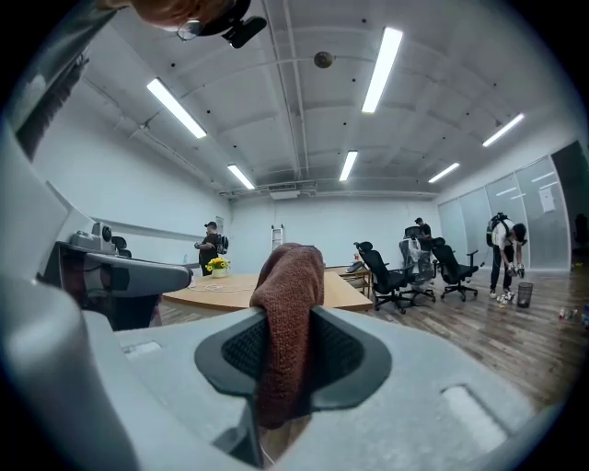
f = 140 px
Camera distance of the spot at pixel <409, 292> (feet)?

roughly 6.3 feet

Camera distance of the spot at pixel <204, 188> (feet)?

roughly 11.8 feet

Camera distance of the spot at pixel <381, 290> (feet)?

roughly 5.6 feet

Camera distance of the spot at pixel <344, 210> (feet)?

roughly 14.9 feet

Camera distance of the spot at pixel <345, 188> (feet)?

roughly 13.9 feet

